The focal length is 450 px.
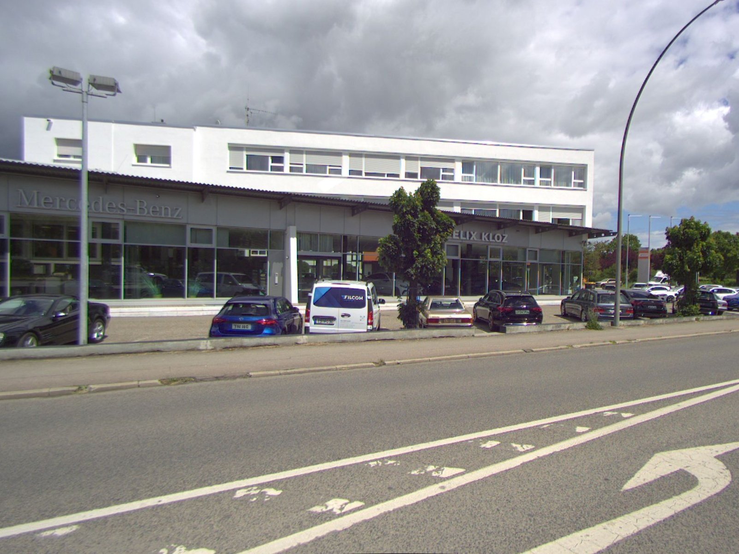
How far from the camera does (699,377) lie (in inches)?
272

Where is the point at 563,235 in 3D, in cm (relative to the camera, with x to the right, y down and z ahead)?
(1412, -288, 3212)

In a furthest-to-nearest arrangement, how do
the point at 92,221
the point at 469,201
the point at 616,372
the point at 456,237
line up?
the point at 469,201 → the point at 456,237 → the point at 92,221 → the point at 616,372

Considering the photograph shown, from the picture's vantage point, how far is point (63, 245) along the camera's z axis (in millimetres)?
18715

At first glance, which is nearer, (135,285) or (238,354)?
(238,354)

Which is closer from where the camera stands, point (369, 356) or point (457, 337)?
point (369, 356)

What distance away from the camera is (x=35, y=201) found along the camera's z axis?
1808 centimetres

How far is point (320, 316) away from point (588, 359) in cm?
654

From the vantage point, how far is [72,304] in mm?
8468

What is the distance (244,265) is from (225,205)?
18146 mm

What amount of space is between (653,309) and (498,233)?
10982 mm

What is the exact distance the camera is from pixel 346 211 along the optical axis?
24.1 m

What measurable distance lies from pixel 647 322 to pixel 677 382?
35.9ft

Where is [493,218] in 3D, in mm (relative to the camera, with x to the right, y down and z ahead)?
(7929, -3619, 28626)

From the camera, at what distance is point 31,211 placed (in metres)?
22.3

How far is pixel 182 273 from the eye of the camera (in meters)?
20.7

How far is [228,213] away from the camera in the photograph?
21.3 meters

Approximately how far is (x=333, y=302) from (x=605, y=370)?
6643mm

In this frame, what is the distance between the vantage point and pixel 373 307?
13.3 meters

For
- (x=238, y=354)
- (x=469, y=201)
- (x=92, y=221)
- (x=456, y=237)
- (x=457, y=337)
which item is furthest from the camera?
(x=469, y=201)

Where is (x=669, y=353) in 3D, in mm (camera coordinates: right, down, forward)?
(6510, 1596, 9434)

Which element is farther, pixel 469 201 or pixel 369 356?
pixel 469 201

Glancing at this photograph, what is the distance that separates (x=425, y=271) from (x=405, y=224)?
1483 mm
